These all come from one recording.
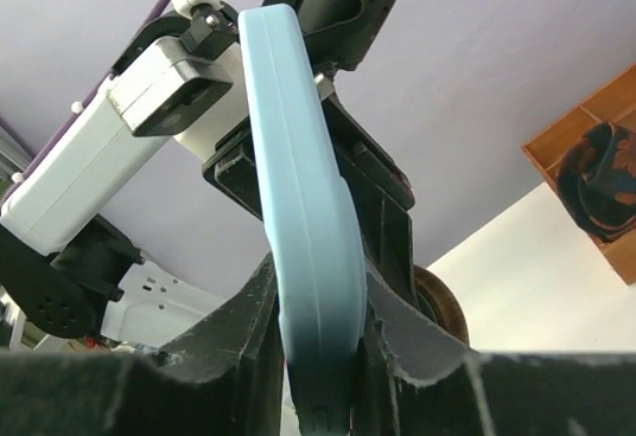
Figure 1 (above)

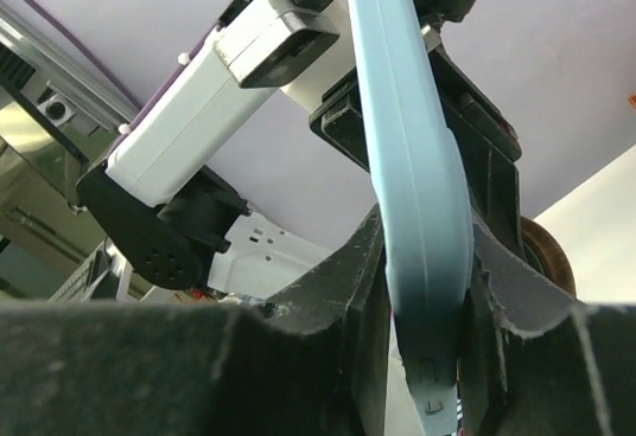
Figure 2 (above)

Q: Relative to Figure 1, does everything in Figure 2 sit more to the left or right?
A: right
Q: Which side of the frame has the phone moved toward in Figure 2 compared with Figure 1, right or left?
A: right
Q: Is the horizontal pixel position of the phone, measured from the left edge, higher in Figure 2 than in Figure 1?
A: yes
